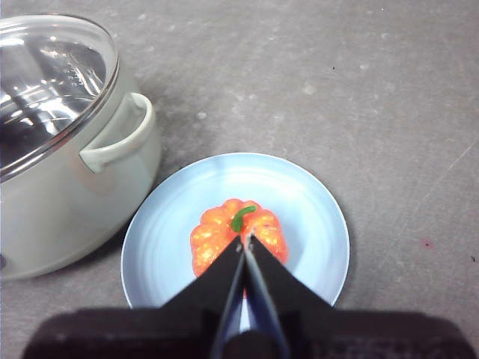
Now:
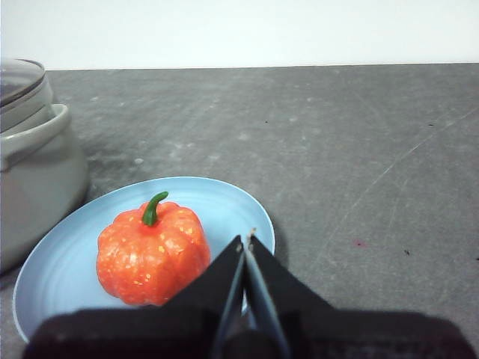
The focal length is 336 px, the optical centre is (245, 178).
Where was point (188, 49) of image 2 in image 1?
out of view
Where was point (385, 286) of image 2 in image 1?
[448, 294]
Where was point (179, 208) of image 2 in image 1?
[263, 214]
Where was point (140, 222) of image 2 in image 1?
[228, 226]
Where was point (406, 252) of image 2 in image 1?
[473, 259]
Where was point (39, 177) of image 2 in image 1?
[128, 168]
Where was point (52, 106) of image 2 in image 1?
[132, 94]
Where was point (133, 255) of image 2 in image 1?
hidden
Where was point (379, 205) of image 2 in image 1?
[451, 199]
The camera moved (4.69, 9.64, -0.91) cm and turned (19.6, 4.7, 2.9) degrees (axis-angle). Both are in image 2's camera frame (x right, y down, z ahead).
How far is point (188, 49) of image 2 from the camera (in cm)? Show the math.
Match in image 1: out of view, so can't triangulate
Depth by eye ~ 78.6 cm
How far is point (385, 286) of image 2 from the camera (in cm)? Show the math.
Match in image 1: (448, 294)
Lens distortion: small
With the camera's turn undone = (448, 294) rotated by (-19.6, -4.7, -2.9) degrees = (456, 423)
Disparity in y = 423 - 286 = 137 px
Pixels from centre = 423 - 178 = 245 px
Depth = (focal length * move down - pixels from centre * move ahead) / disparity = (336 * 9.64 - 245 * (-0.91)) / 137 = (3239.04 - (-222.95)) / 137 = 3461.99 / 137 = 25.3 cm
